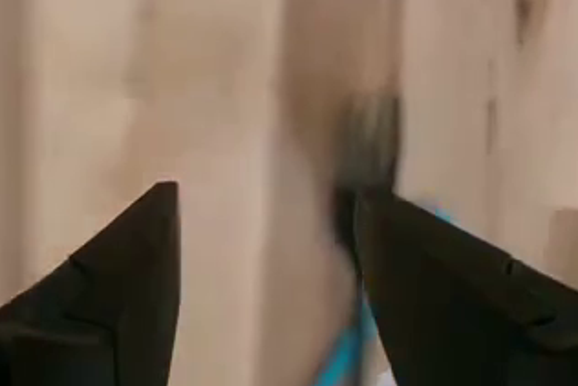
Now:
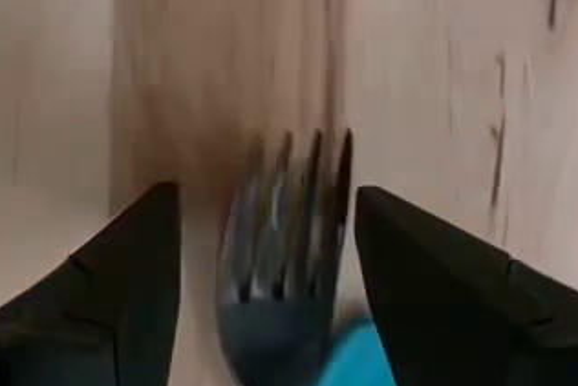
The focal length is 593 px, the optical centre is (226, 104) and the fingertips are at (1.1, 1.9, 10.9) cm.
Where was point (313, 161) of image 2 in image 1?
[381, 114]
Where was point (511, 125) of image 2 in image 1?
[500, 102]
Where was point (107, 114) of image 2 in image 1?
[273, 82]
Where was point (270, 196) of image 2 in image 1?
[357, 130]
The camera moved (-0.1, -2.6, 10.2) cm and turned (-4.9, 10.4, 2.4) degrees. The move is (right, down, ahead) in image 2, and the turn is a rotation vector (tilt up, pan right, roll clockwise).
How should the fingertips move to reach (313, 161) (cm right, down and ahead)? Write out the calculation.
Same point in image 1: (381, 114)
Lens distortion: small
With the camera's turn undone = (381, 114) rotated by (4.9, -10.4, -2.4) degrees = (269, 59)
Parallax in y = 59 − 161 = -102 px
Pixels from centre = 59 − 104 = -45 px
Depth = (focal length × move down − pixels from centre × move ahead) / parallax = (593 × (-2.6) − (-45) × 10.2) / (-102) = (-1541.8 − (-459)) / (-102) = -1082.8 / (-102) = 10.6 cm
Right of the camera = (x − centre x) × depth / focal length = (313 − 226) × 10.6 / 593 = 1.6 cm
Down from the camera = (y − centre y) × depth / focal length = (161 − 104) × 10.6 / 593 = 1.0 cm
From the fingertips = (right, down, depth) − fingertips = (1.6, 1.0, 10.6) − (1.1, 1.9, 10.9) = (0.5, -0.9, -0.3) cm
Between the fingers? yes
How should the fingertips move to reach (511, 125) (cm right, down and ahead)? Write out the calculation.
Same point in image 1: (500, 102)
Lens distortion: small
With the camera's turn undone = (500, 102) rotated by (4.9, -10.4, -2.4) degrees = (378, 44)
Parallax in x = 378 − 511 = -133 px
Pixels from centre = 378 − 226 = 152 px
Depth = (focal length × move right − pixels from centre × move ahead) / parallax = (593 × (-0.1) − 152 × 10.2) / (-133) = (-59.3 − 1550.4) / (-133) = -1609.7 / (-133) = 12.1 cm
Right of the camera = (x − centre x) × depth / focal length = (511 − 226) × 12.1 / 593 = 5.8 cm
Down from the camera = (y − centre y) × depth / focal length = (125 − 104) × 12.1 / 593 = 0.4 cm
From the fingertips = (right, down, depth) − fingertips = (5.8, 0.4, 12.1) − (1.1, 1.9, 10.9) = (4.7, -1.5, 1.2) cm
Between the fingers? no
